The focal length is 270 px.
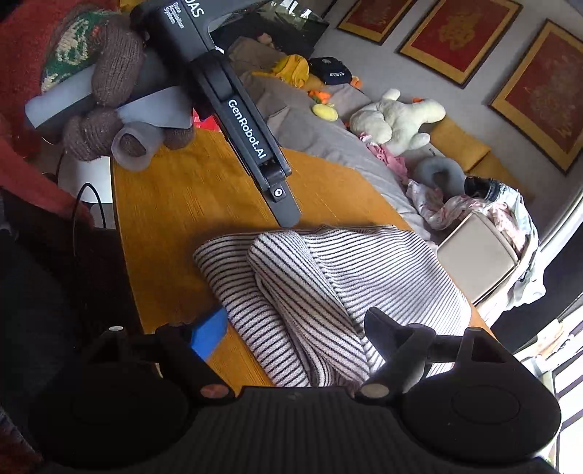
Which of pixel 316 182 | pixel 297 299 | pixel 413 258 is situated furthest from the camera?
pixel 316 182

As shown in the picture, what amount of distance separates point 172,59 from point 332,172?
41.2cm

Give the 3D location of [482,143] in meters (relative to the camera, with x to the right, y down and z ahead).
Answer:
(1.155, -0.643, 1.299)

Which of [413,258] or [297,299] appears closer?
[297,299]

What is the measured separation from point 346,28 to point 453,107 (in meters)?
1.463

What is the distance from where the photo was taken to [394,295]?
0.228m

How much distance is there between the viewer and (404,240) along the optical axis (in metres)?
0.325

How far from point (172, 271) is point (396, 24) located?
262.1 centimetres

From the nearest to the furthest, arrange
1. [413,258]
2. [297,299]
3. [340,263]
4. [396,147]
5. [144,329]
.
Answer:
[144,329], [297,299], [340,263], [413,258], [396,147]

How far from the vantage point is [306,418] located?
4.7cm

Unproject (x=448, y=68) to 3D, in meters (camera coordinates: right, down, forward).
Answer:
(1.099, -1.281, 1.406)

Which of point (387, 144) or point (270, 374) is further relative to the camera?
point (387, 144)

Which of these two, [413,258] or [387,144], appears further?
[387,144]

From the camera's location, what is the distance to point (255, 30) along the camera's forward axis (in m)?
1.883

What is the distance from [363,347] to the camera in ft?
0.495

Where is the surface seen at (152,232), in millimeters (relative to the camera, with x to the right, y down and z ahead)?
(-105, -11, 181)

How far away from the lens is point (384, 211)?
51.2 centimetres

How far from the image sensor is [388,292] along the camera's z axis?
226 mm

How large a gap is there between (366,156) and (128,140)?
120.7 centimetres

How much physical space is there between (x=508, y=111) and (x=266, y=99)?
1556 mm

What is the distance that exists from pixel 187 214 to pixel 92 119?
115mm

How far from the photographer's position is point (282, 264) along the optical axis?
168 millimetres

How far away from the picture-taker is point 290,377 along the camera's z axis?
0.146 meters
